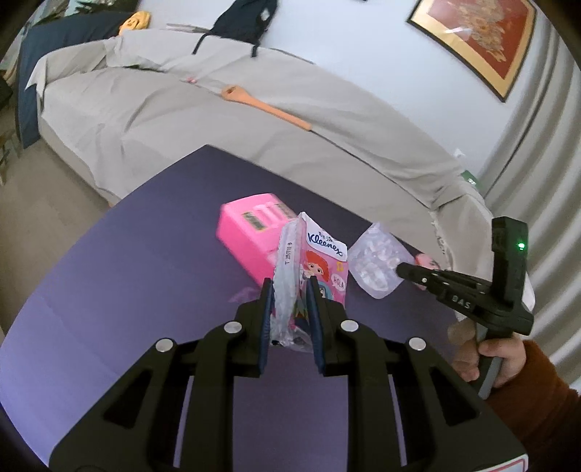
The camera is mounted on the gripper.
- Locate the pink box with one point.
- x=247, y=232
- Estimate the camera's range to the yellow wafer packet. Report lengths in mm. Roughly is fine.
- There isn't a yellow wafer packet in this view.
